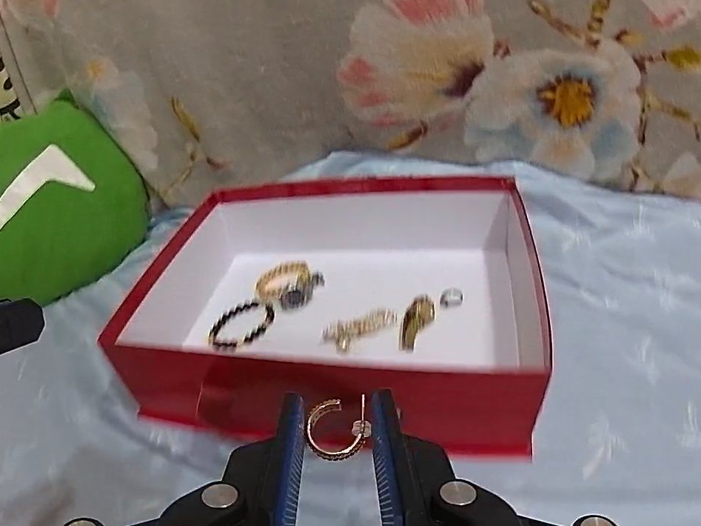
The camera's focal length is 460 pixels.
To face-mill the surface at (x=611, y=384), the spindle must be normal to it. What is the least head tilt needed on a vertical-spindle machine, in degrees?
0
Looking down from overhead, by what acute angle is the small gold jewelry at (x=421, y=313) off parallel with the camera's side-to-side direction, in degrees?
54
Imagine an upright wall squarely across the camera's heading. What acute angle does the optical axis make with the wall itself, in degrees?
58
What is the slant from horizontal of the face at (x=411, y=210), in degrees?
86
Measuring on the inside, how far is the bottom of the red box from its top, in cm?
8.7
